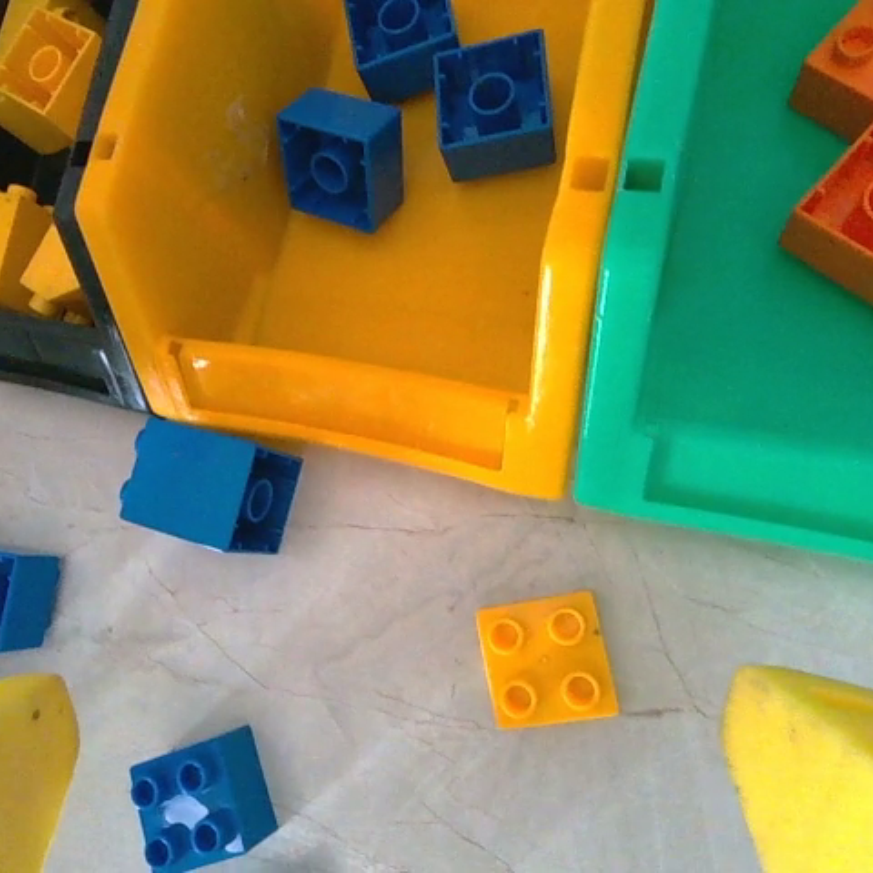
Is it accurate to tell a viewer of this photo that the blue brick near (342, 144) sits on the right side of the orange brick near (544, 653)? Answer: No
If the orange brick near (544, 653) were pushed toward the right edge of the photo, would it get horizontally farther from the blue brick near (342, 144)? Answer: Yes
